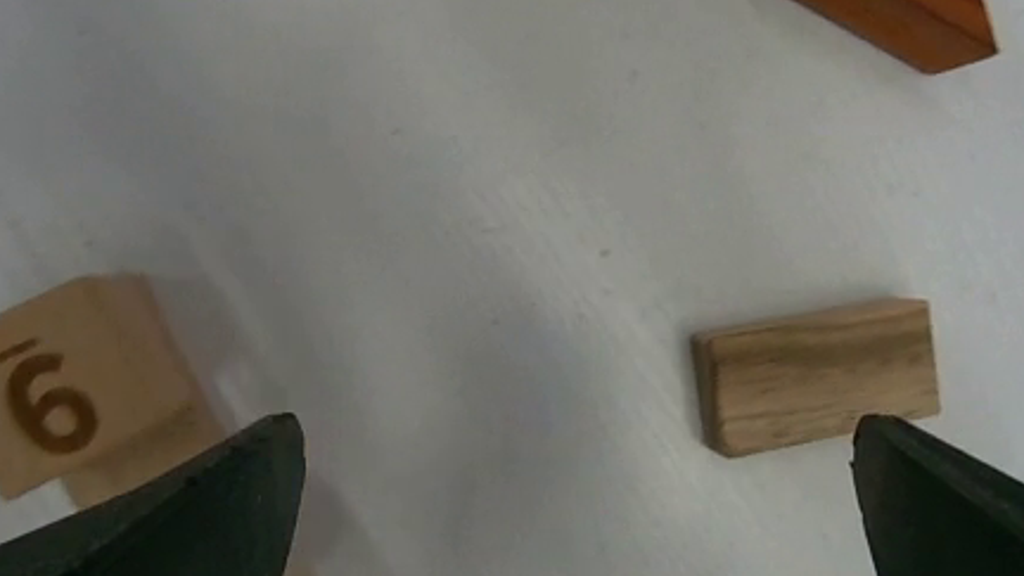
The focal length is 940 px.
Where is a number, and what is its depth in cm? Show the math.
Pixel: (32, 411)
Edges: (20, 361), (76, 449)
Size in the image = √((76 − 20)² + (449 − 361)²) = 104 px
Real size ≈ 1.8 cm
Distance = focal length × real size / size in the image = 940 × 1.8 / 104 = 16.3 cm
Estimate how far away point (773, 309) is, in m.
0.240
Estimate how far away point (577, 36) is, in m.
0.226
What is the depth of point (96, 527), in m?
0.097
